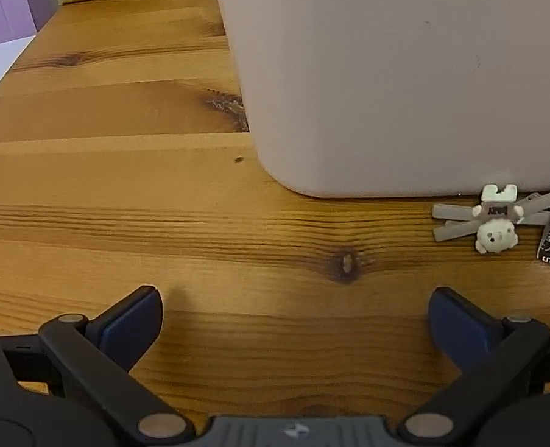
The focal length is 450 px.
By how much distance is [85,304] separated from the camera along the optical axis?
174 millimetres

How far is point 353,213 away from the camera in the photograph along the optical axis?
188 millimetres

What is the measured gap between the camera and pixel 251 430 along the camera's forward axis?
0.203ft

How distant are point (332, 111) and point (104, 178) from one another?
12.9 cm

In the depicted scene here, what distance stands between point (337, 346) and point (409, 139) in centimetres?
7.6

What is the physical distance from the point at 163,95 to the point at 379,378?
0.191 m

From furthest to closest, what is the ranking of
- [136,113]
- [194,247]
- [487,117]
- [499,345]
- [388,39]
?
[136,113] → [194,247] → [487,117] → [388,39] → [499,345]

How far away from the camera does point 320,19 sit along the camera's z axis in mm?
110

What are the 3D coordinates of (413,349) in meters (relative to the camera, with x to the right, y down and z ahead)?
(0.048, 0.045, 0.151)

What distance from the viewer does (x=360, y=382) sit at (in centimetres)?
14.7

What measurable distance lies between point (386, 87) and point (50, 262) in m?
0.158

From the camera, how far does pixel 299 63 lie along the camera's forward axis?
125 mm

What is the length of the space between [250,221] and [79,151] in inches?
4.31

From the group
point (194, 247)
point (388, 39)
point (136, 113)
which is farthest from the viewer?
point (136, 113)

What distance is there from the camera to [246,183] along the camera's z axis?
204mm

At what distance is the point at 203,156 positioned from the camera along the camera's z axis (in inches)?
8.54

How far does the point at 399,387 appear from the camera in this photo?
0.144 m

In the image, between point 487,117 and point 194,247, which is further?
point 194,247

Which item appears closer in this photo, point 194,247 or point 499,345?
point 499,345

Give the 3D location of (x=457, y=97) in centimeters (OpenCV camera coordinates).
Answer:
(5.6, -3.8, 12.7)

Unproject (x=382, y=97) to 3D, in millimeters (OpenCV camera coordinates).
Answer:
(33, -38, 132)

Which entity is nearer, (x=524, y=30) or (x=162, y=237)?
(x=524, y=30)

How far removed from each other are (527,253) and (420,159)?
0.064 meters
